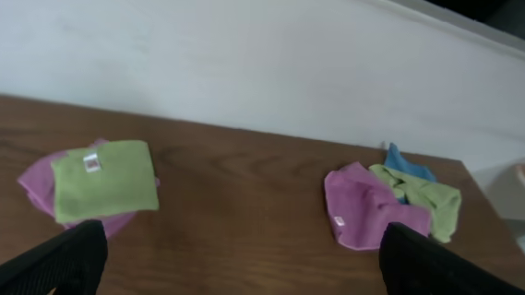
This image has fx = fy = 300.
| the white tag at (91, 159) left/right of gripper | left |
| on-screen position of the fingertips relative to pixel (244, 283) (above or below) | above |
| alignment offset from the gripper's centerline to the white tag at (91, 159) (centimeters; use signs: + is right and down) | [-23.4, 17.7] |
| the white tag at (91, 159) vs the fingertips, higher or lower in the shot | higher |
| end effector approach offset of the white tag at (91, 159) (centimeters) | 32.9 |
